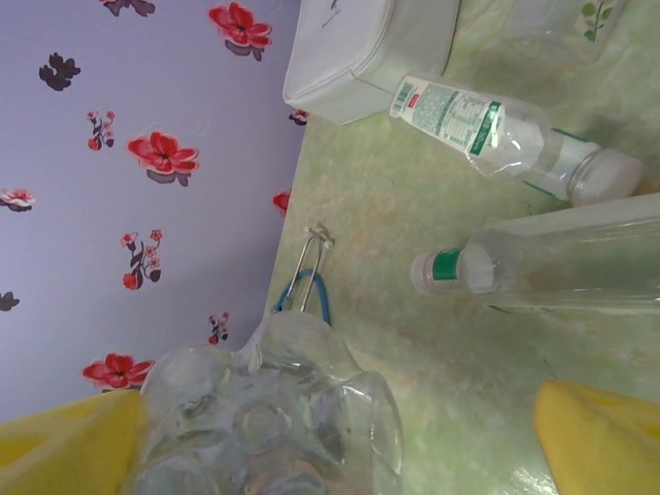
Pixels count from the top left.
- sideways offset the flat white lidded box located at (361, 51) vs gripper
- It's 2.8 centimetres right.
- How much does the wrist need to advance for the fingertips to be even with the flat white lidded box located at (361, 51)?
- Estimated 39.3 centimetres.
- up/down in my cam frame to face the flat white lidded box located at (361, 51)
- Up from the camera's view.
